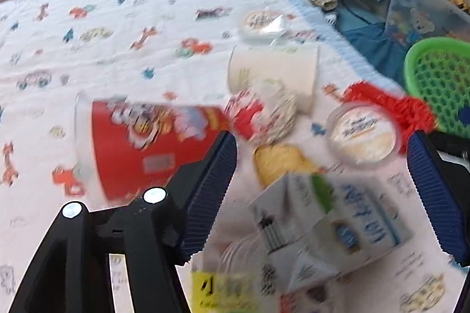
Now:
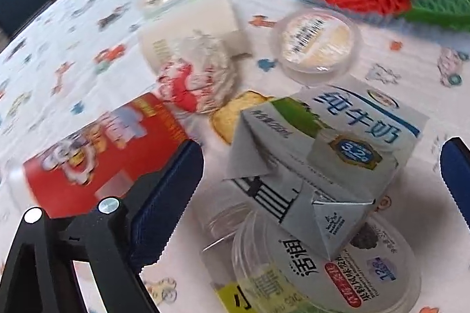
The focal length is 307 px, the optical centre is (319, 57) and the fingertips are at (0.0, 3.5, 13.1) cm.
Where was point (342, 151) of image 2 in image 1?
[338, 232]
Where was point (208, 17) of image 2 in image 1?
[294, 74]
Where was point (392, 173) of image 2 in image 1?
[362, 263]
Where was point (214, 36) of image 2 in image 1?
[291, 92]
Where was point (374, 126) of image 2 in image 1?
[369, 224]
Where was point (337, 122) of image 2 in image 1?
[345, 210]
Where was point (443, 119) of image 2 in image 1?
[426, 242]
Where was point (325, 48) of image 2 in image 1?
[367, 144]
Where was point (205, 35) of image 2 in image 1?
[285, 87]
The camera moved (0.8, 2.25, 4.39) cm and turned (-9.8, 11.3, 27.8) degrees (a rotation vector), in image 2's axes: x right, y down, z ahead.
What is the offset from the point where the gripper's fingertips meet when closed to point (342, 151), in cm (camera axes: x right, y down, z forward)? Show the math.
Same point in image 1: (338, 232)
Lens distortion: too large to triangulate
Estimated depth: about 11.5 cm
Right of the camera: about 0.9 cm
Down from the camera: about 3.7 cm
From the fingertips = (right, down, depth) - fingertips = (0.9, 3.7, 11.5) - (0.0, 3.5, 13.1) = (0.9, 0.2, -1.6) cm
Would the fingertips close on that exact spot? yes
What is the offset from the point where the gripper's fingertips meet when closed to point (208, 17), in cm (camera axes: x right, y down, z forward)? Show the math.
Same point in image 1: (294, 74)
Lens distortion: too large to triangulate
Estimated depth: about 22.4 cm
Right of the camera: about -8.5 cm
Down from the camera: about -3.0 cm
From the fingertips = (right, down, depth) - fingertips = (-8.5, -3.0, 22.4) - (0.0, 3.5, 13.1) = (-8.5, -6.5, 9.3) cm
Would the fingertips close on that exact spot? no
